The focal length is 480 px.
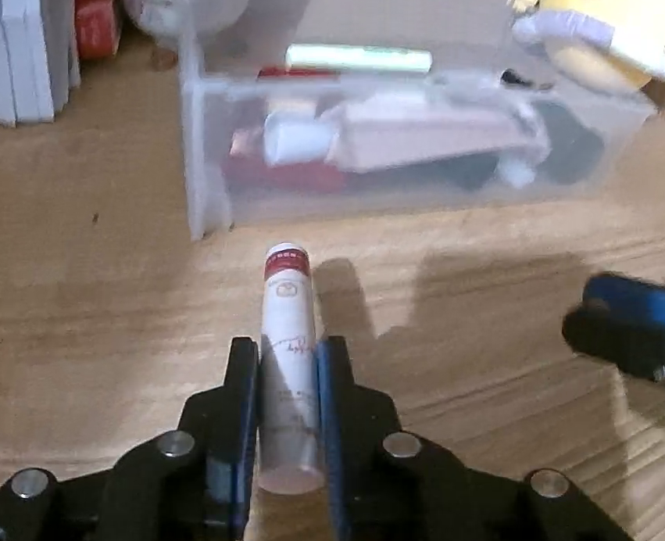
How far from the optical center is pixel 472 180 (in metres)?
0.234

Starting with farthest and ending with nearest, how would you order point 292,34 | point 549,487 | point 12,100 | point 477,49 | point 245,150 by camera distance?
point 477,49 → point 292,34 → point 12,100 → point 245,150 → point 549,487

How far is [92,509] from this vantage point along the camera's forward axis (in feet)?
0.221

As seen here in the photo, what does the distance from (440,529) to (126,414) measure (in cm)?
12.5

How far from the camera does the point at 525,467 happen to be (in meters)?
0.162

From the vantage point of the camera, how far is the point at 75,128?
24.2 cm

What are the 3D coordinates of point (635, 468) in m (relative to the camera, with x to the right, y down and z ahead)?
(0.132, 0.087, 0.165)

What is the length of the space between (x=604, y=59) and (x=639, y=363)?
0.328 m

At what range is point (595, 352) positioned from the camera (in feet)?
0.463

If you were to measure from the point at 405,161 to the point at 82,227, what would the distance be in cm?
15.1

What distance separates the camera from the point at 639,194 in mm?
297

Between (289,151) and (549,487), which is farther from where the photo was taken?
(289,151)

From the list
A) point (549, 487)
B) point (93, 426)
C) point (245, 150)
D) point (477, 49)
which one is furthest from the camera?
point (477, 49)

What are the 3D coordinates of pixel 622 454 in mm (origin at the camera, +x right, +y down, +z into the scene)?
(126, 81, 169)

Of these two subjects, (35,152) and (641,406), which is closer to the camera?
(641,406)

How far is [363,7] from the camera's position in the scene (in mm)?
293

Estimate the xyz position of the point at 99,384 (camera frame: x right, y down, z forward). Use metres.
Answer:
(-0.083, 0.043, 0.156)

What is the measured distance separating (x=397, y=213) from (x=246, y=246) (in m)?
0.079

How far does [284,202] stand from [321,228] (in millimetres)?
24

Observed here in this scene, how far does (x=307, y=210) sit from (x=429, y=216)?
0.065m

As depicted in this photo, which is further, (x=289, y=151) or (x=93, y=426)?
(x=289, y=151)

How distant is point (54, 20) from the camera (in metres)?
0.211

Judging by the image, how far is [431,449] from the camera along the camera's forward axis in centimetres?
8.0
